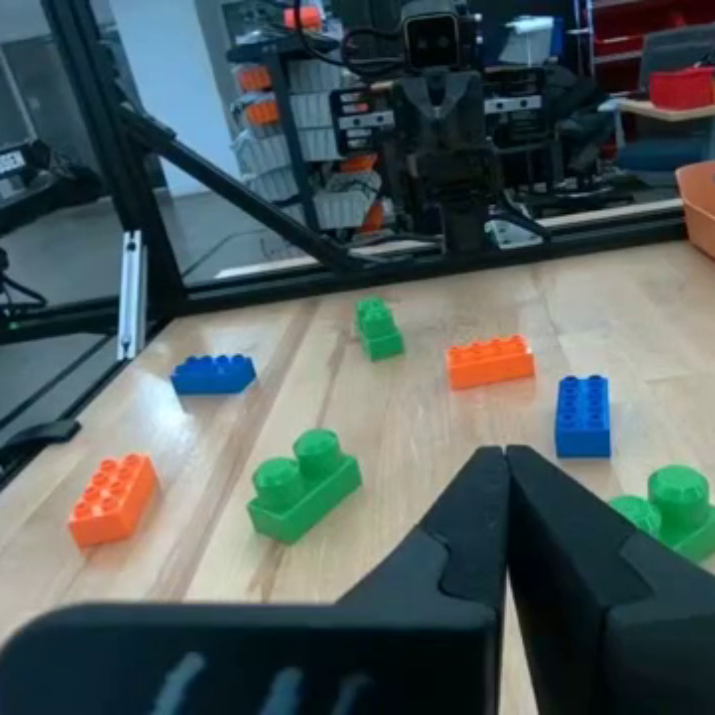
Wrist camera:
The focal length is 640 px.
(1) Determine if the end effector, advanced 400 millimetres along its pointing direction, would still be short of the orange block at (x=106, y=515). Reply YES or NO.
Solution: NO
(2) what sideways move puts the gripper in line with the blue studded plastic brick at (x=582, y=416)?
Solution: 76 millimetres right
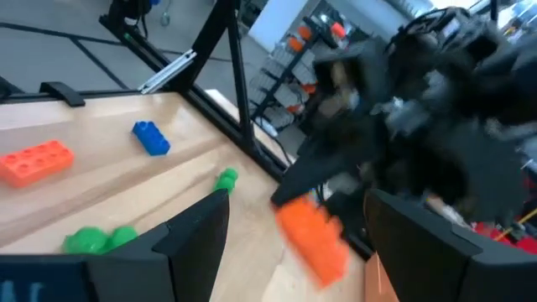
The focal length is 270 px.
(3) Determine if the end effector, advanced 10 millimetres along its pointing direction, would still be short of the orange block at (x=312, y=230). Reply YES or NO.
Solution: YES
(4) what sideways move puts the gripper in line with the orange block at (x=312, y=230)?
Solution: 14 millimetres right
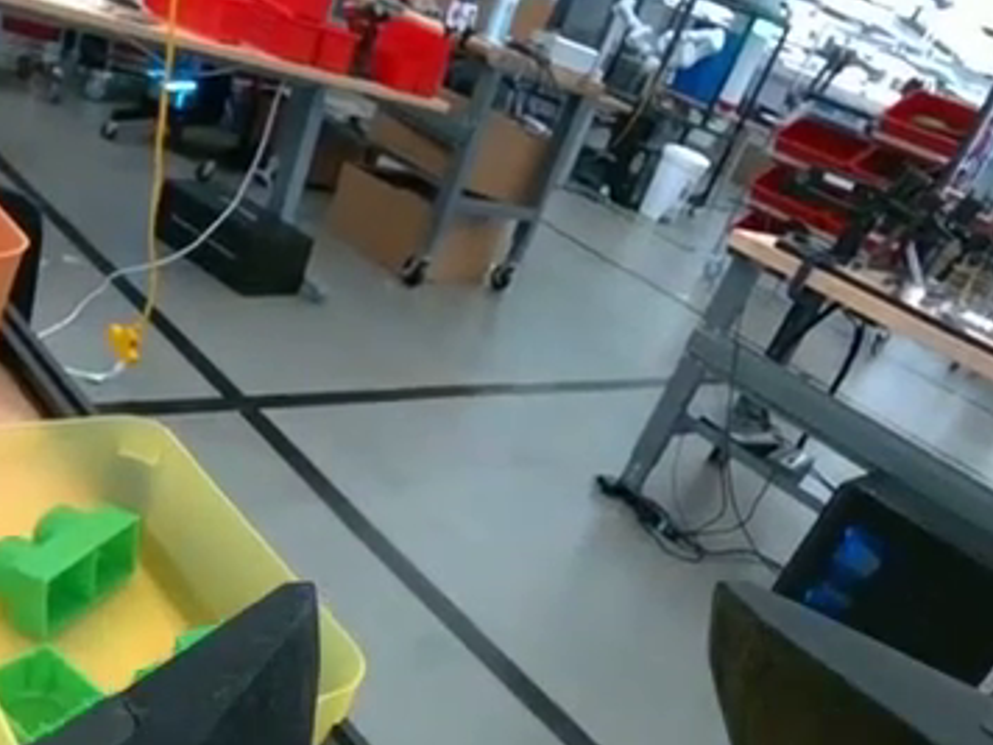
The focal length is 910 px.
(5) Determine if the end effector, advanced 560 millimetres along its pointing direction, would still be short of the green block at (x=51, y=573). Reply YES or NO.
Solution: NO
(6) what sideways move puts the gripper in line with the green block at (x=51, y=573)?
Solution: 161 millimetres left
